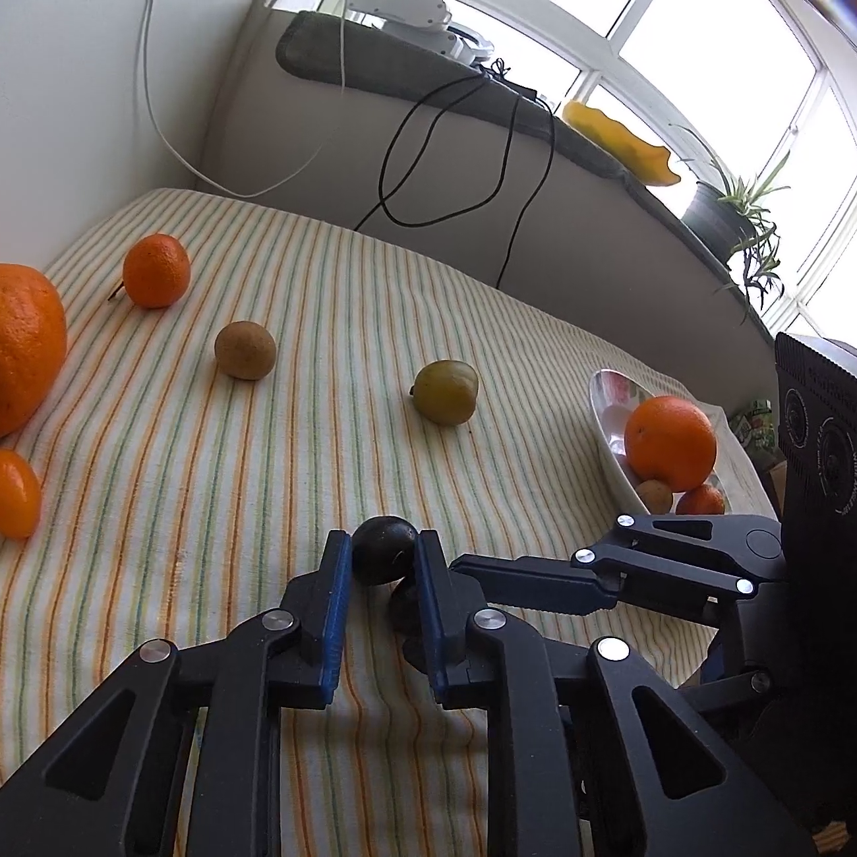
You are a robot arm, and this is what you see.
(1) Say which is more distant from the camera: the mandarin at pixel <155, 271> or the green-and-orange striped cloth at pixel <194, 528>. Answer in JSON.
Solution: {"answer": "mandarin"}
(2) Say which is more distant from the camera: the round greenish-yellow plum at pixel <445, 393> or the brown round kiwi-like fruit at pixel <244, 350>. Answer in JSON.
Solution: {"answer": "round greenish-yellow plum"}
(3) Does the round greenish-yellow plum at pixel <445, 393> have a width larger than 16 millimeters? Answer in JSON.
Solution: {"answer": true}
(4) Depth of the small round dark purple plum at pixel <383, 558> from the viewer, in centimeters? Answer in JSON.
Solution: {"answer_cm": 11.7}
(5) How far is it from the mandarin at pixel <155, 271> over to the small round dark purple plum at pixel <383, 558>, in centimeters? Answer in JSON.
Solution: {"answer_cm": 15.9}
